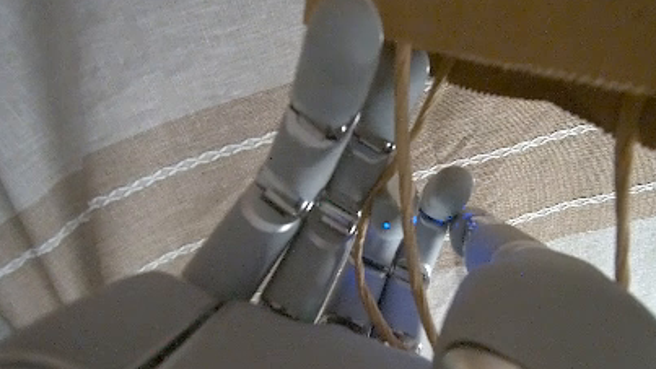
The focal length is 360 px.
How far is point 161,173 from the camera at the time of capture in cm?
53.9

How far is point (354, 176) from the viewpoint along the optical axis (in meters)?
0.106

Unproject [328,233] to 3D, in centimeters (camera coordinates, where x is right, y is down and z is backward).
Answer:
(0.1, 1.4, -10.7)

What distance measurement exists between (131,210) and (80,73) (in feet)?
0.529

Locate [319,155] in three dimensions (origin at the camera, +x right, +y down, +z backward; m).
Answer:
(-0.001, -0.006, -0.097)

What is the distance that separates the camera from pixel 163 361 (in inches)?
2.54

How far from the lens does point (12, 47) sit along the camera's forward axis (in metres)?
0.517

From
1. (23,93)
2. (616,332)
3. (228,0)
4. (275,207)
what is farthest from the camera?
(23,93)

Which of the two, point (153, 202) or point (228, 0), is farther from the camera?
point (153, 202)

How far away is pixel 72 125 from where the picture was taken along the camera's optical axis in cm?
52.9

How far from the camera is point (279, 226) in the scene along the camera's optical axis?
0.333 feet

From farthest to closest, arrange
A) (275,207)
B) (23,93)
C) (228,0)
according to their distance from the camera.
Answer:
1. (23,93)
2. (228,0)
3. (275,207)

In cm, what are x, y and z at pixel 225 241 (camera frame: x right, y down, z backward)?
(-2.6, 1.4, -9.9)

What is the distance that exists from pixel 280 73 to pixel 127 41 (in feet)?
0.557

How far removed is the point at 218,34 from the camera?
0.486 m

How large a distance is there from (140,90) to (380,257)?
466 mm

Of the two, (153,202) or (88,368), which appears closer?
(88,368)

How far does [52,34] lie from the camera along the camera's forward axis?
1.651ft

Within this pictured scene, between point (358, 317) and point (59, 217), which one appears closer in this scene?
point (358, 317)

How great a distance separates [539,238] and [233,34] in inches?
20.03

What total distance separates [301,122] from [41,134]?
57.4 cm

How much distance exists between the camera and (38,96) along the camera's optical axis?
1.749 ft

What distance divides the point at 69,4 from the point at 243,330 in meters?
0.533
